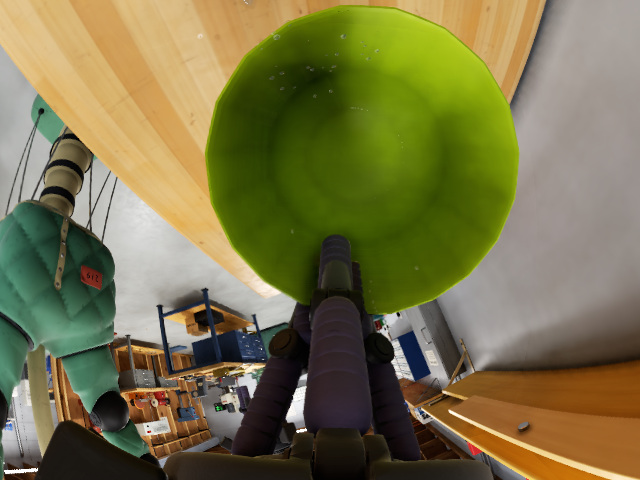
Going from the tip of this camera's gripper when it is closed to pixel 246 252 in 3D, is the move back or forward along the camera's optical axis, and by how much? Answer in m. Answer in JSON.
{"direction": "back", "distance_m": 0.026}

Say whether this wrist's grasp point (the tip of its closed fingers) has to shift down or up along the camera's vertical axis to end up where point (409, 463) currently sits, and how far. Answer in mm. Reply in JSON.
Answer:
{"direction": "down", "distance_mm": 17}

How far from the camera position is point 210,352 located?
316.8 centimetres

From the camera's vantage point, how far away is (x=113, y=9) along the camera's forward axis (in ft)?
0.440

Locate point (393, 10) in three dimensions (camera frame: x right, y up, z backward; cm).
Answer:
(2.5, 7.7, -6.8)

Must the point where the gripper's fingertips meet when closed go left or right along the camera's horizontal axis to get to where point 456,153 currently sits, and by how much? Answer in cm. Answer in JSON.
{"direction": "right", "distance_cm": 6.1}

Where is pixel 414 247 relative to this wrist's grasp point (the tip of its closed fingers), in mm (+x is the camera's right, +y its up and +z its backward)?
(41, 13, -4)

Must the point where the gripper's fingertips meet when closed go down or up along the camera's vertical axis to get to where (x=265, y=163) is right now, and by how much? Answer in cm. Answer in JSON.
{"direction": "up", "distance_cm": 5.5}

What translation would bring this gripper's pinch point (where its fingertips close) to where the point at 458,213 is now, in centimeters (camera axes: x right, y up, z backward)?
(6.0, 3.0, 0.9)

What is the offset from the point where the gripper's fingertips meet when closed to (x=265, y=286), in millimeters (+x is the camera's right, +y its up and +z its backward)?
(-172, -124, -688)

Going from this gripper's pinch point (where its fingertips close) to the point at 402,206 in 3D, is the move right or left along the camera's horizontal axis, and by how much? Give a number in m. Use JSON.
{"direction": "right", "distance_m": 0.040}

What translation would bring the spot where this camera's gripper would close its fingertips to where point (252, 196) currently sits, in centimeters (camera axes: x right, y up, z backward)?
(-3.7, 3.6, 1.0)

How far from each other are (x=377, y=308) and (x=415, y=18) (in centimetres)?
11.2

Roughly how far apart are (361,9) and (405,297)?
112mm

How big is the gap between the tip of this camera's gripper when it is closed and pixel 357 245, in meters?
0.029

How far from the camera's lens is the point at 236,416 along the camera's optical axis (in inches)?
205.97

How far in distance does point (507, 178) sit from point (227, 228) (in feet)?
0.364

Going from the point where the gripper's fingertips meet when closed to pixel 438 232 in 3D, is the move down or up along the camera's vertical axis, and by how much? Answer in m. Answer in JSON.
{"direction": "up", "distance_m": 0.020}

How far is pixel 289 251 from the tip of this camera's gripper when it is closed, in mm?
24

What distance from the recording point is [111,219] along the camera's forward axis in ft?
4.927
